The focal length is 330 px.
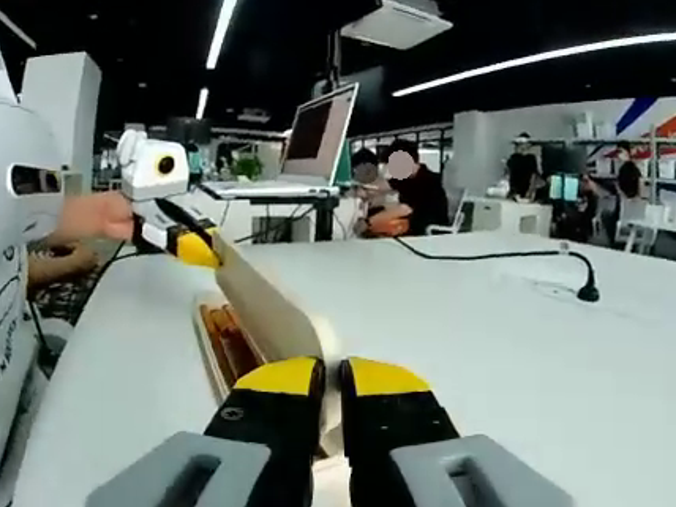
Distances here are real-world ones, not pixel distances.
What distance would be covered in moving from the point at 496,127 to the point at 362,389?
615.2 cm

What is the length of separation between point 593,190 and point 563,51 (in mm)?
1874

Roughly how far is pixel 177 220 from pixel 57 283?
0.627 meters

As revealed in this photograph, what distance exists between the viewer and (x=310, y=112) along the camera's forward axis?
87.3cm

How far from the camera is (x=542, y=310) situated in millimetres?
362

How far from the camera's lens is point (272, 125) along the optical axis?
542.5 centimetres

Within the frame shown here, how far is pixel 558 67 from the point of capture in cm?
356.2

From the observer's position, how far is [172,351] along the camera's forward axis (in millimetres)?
242

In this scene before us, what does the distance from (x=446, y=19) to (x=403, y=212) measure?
2.203 meters

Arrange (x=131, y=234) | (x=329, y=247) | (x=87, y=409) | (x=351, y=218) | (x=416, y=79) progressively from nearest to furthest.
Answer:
(x=87, y=409)
(x=131, y=234)
(x=329, y=247)
(x=351, y=218)
(x=416, y=79)

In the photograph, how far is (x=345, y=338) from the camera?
30.5cm

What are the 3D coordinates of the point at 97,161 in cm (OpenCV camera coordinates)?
(-410.8, -140.6, 441.8)

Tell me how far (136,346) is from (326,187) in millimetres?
534

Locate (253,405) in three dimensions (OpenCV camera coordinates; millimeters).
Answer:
(-22, 42, 82)

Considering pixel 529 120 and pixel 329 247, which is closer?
pixel 329 247

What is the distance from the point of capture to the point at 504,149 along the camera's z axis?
501.7 cm

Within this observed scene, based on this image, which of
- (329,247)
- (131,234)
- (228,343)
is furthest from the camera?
(329,247)

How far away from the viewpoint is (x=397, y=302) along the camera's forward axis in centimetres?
40.5

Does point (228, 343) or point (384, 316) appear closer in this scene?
point (228, 343)

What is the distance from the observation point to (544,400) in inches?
7.54

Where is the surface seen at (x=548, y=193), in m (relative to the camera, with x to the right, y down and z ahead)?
(2.621, -0.657, 3.485)

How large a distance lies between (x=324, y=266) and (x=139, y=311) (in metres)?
0.321

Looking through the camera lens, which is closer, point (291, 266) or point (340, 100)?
point (291, 266)
